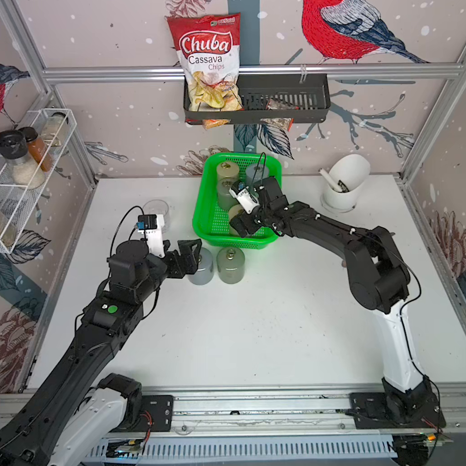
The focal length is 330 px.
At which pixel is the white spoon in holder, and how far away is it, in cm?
(322, 171), 103.8 cm
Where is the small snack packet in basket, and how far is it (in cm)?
(272, 103), 93.3 cm
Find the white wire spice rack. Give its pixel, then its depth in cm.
(16, 173), 74.6 cm
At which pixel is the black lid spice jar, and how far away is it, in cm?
(11, 144), 69.1 cm
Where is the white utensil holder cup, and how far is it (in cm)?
(350, 172), 106.9 cm
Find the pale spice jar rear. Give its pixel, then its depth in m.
(53, 129), 0.864 m
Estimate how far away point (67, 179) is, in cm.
112.5
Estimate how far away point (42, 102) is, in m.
0.94
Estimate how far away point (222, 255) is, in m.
0.91
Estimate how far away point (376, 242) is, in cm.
57.8
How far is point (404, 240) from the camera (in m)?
1.05
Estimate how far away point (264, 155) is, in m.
1.19
